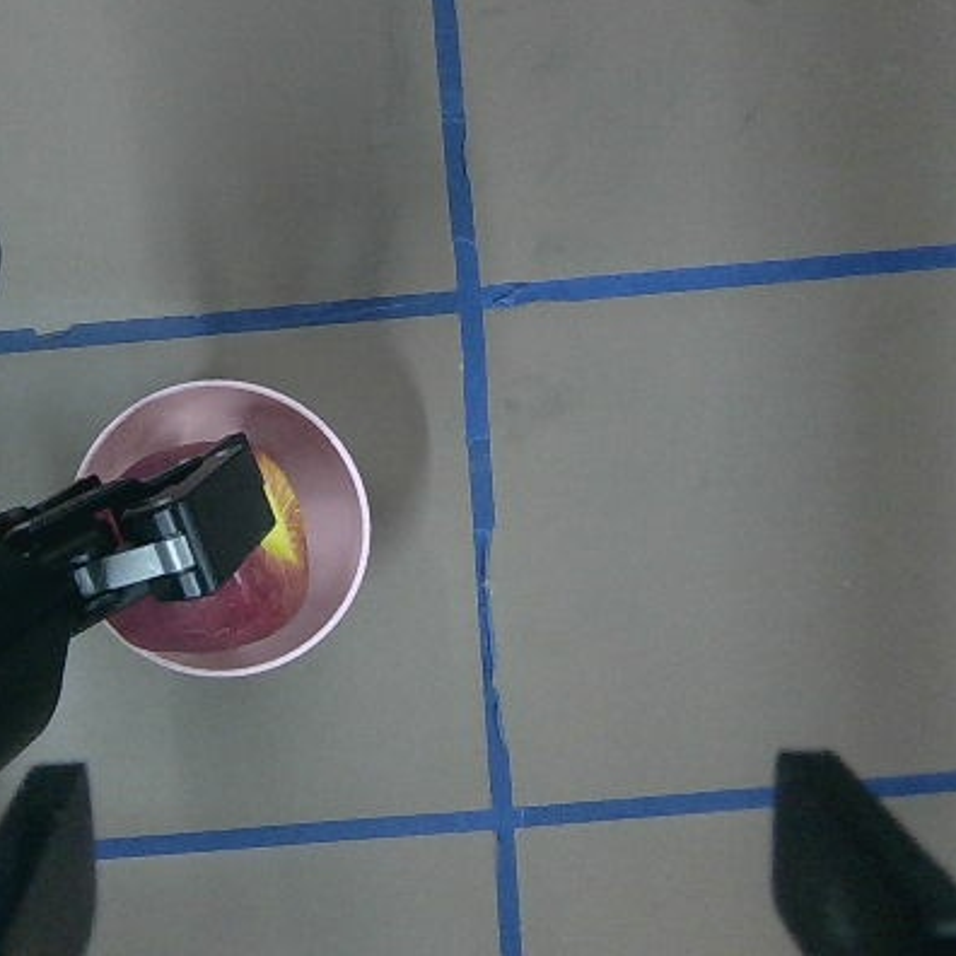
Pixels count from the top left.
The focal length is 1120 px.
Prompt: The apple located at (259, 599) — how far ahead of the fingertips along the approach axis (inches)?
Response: About 10.5 in.

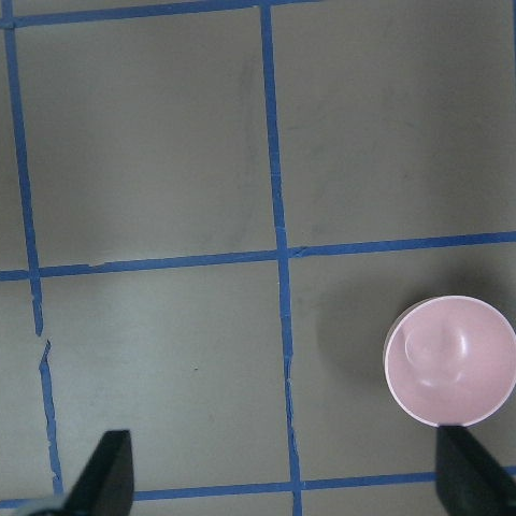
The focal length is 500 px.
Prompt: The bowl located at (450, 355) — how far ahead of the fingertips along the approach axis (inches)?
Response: About 12.8 in.

